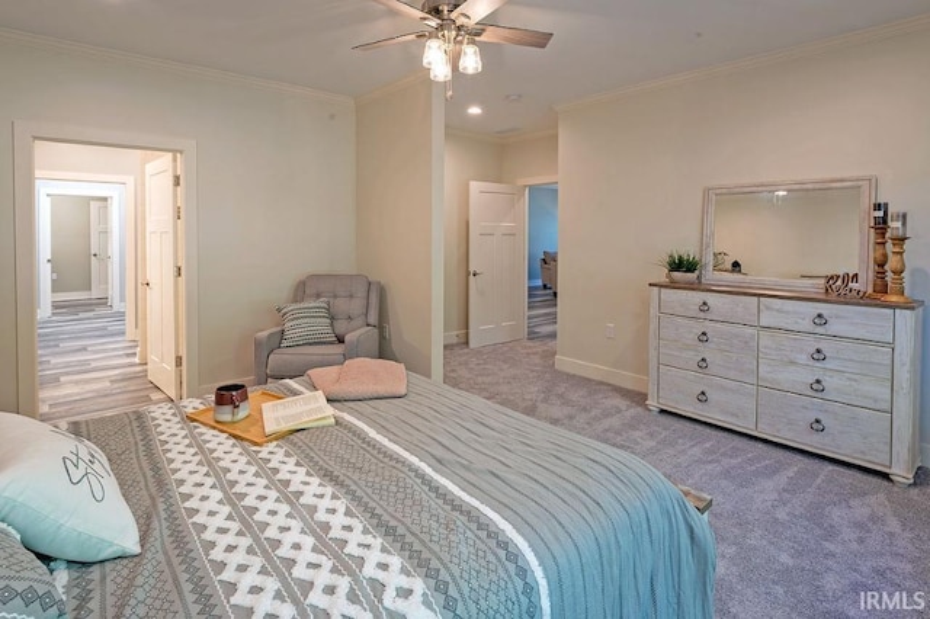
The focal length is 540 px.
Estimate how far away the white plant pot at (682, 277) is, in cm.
395.9
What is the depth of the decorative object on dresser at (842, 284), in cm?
331.1
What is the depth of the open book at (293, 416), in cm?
187.2
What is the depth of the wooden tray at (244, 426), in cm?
182.3
